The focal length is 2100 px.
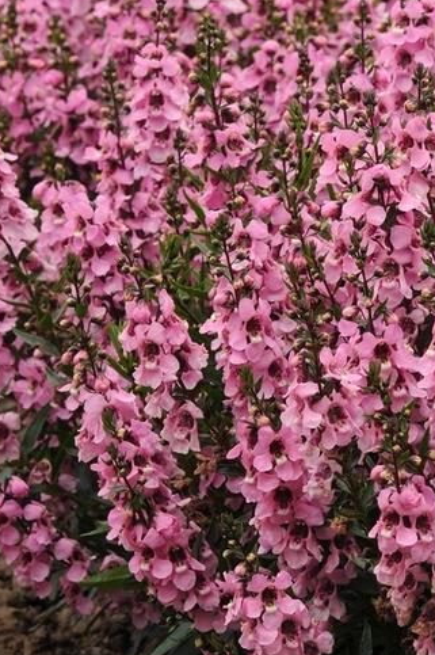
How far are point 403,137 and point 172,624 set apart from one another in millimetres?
1177

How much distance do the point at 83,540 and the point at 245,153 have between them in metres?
1.03

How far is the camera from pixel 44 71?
5126 millimetres

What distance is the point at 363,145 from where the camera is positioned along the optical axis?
3.94 meters

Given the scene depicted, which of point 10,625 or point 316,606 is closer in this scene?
point 316,606

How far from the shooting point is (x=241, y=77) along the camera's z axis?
4.93 meters

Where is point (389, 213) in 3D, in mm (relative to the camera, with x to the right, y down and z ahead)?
(321, -213, 3913)

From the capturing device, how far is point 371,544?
159 inches

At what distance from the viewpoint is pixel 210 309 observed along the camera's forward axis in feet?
14.3

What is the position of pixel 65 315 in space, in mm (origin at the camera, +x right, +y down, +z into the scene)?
(-335, -27, 4657)

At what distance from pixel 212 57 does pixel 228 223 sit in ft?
2.60

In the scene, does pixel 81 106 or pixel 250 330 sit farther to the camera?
pixel 81 106

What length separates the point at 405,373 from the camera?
3796 mm

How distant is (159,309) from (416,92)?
0.75 m

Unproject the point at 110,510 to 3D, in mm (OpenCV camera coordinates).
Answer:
(-218, 372, 4298)

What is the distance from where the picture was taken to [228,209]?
4.12 m

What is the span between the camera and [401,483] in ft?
12.1

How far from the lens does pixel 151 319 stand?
3.99 m

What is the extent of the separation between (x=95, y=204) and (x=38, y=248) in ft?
0.56

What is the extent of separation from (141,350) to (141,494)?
314 millimetres
